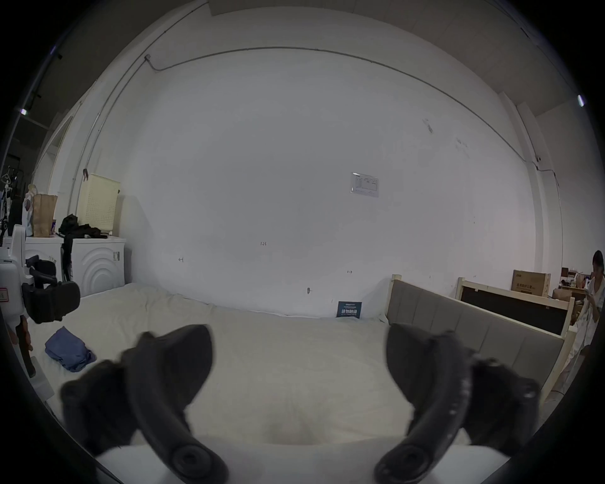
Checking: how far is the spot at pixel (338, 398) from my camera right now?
It's roughly 42.2 cm from the lens.

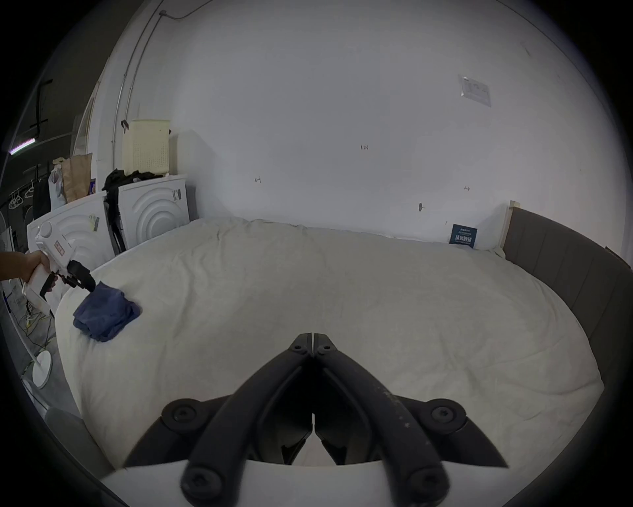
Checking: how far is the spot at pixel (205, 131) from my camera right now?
It's roughly 105.0 cm from the lens.

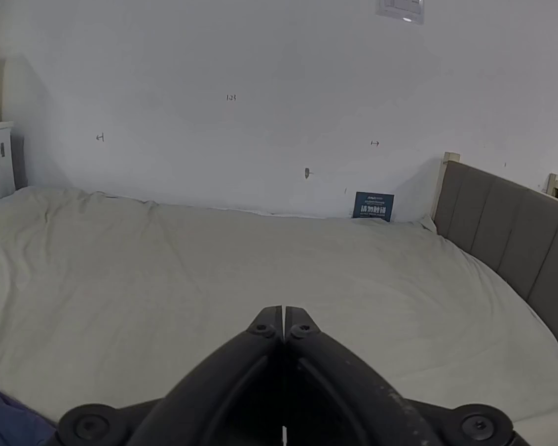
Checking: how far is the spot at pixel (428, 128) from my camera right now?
It's roughly 105.5 cm from the lens.

